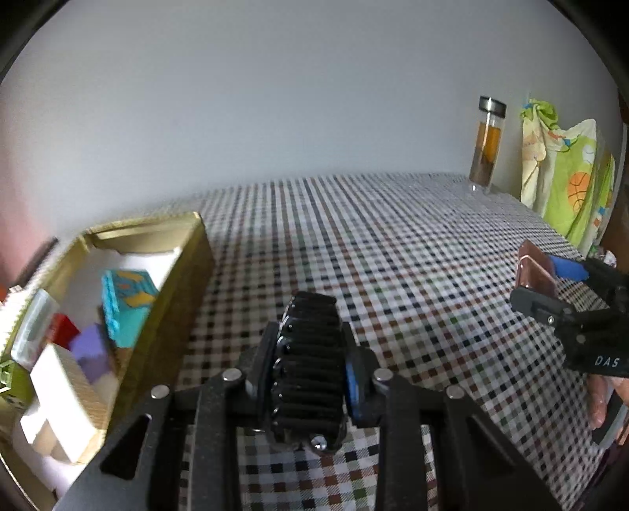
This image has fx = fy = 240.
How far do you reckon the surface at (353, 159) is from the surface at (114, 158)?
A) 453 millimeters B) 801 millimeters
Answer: A) 453 millimeters
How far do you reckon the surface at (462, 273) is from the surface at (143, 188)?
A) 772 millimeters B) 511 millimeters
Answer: B) 511 millimeters
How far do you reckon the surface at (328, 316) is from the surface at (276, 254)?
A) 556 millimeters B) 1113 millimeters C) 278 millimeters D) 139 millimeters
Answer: D) 139 millimeters
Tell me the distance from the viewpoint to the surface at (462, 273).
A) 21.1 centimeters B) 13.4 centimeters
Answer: A) 21.1 centimeters
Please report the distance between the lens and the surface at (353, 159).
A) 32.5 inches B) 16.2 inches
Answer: B) 16.2 inches
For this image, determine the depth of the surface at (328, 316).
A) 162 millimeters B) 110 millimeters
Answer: B) 110 millimeters
